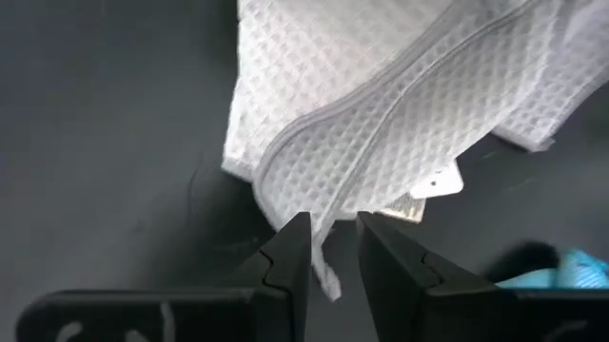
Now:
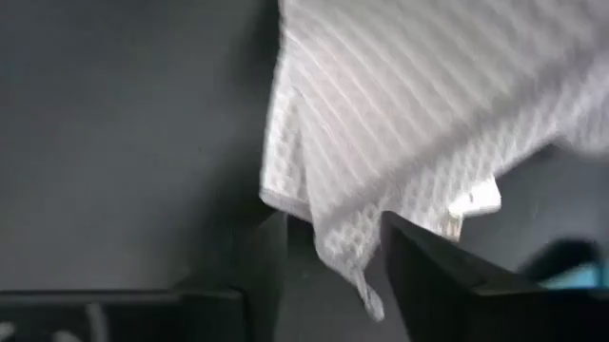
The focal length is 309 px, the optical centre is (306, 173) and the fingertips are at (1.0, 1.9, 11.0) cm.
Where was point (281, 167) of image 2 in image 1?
[240, 133]
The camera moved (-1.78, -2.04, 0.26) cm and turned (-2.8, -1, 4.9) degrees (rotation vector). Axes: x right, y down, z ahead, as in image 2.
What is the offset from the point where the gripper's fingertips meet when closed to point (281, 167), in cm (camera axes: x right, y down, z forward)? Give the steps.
Same point in image 1: (240, 133)
Lens distortion: small
Without the rotation = (240, 133) rotated by (2.8, 1, -4.9) degrees = (241, 123)
Parallax in y = 123 − 167 = -44 px
Pixels from centre = 123 − 173 = -50 px
Depth = (focal length × move down − pixels from centre × move ahead) ÷ parallax = (309 × (-2.04) − (-50) × 0.26) ÷ (-44) = (-630.36 − (-13)) ÷ (-44) = -617.36 ÷ (-44) = 14.0 cm
Right of the camera = (x − centre x) × depth ÷ focal length = (281 − 306) × 14.0 ÷ 309 = -1.1 cm
Down from the camera = (y − centre y) × depth ÷ focal length = (167 − 173) × 14.0 ÷ 309 = -0.3 cm
From the fingertips = (right, down, depth) − fingertips = (-1.1, -0.3, 14.0) − (1.0, 1.9, 11.0) = (-2.1, -2.2, 3.0) cm
Between the fingers? no
